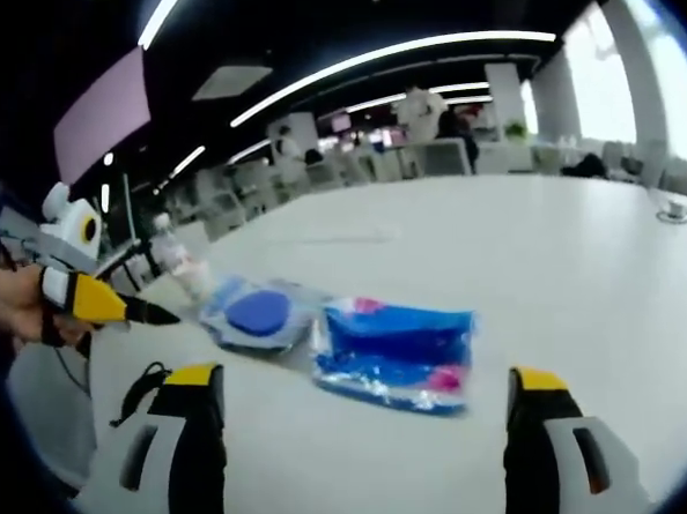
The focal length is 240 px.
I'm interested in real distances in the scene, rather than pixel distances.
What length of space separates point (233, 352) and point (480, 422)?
26.1 centimetres

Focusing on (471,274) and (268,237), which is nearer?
(471,274)

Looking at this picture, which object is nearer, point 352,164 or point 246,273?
point 246,273

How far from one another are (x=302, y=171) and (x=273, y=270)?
2.913 metres

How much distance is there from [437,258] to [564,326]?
204mm

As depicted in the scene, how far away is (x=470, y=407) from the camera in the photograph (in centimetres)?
13.1

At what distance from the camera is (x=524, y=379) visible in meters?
0.070

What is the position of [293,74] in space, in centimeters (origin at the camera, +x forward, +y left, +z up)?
(319.7, 90.3, 304.1)

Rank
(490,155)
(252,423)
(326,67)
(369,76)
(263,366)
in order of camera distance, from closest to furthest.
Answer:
(252,423)
(263,366)
(490,155)
(326,67)
(369,76)

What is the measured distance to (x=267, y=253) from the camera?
21.51 inches

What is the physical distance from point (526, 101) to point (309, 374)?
5.440 m

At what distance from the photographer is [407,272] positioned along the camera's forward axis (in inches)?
12.66

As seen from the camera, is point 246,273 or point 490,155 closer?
point 246,273

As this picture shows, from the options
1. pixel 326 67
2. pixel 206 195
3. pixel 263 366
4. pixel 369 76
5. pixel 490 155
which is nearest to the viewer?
pixel 263 366

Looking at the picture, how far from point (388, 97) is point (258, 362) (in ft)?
17.169

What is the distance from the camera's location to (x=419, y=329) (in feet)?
0.569

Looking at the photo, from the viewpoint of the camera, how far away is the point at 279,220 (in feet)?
2.823

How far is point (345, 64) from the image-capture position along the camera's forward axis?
3.101 metres

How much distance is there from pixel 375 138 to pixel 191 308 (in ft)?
10.905

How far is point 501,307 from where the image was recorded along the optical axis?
0.206 m

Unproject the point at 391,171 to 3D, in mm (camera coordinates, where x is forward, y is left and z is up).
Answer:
(2635, -535, 978)

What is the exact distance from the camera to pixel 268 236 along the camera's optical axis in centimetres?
69.2

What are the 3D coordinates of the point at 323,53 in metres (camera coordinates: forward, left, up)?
(2.775, 0.382, 3.103)
